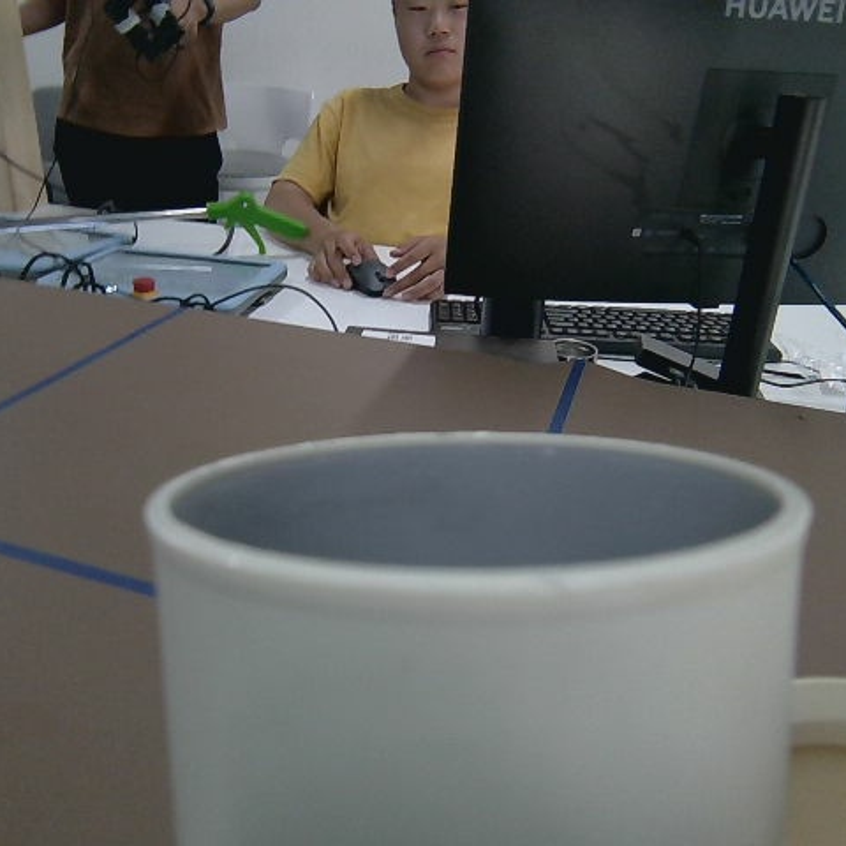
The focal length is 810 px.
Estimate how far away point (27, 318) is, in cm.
78.9
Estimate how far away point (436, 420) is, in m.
0.625
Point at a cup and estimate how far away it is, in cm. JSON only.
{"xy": [480, 638], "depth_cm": 8.6}
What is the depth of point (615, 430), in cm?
61.9
